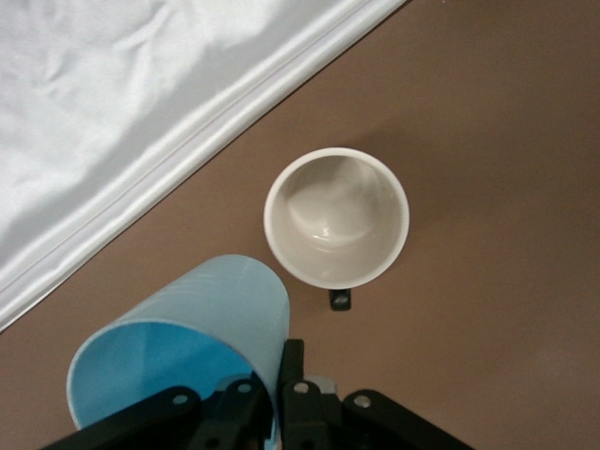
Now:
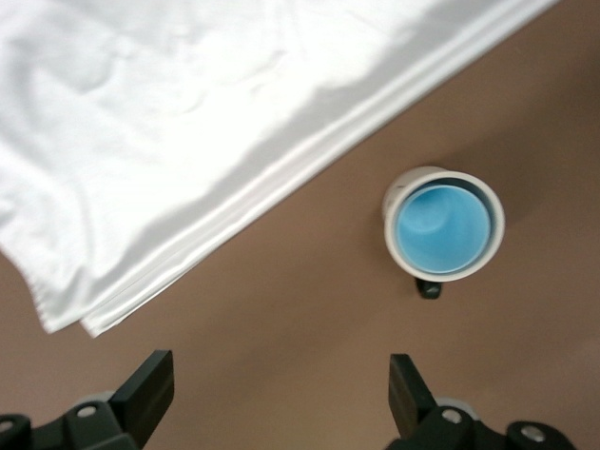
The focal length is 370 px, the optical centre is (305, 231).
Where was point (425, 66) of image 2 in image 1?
[333, 19]
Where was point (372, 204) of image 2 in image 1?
hidden
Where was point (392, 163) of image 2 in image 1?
[301, 140]
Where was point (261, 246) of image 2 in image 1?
[153, 244]
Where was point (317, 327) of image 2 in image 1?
hidden
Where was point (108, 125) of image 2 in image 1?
out of view
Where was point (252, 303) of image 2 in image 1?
hidden
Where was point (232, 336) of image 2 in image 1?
hidden
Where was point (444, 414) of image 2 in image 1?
on the gripper
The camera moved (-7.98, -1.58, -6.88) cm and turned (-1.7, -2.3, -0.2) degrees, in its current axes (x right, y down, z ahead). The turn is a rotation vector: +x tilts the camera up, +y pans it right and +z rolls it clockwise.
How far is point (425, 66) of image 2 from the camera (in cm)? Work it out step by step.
In image 1: (333, 19)
Lens distortion: small
Without the rotation = (333, 19) rotated by (1.7, 2.3, 0.2) degrees = (349, 3)
Parallax in x = 349 - 425 = -76 px
Pixels from centre = 349 - 305 = 44 px
Depth = (focal length · move right - pixels from centre · move ahead) / parallax = (370 · (-7.98) - 44 · (-6.88)) / (-76) = (-2952.6 - (-302.72)) / (-76) = -2649.88 / (-76) = 34.9 cm
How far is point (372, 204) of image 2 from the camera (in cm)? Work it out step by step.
In image 1: hidden, so can't triangulate
Estimated depth ≈ 39.4 cm
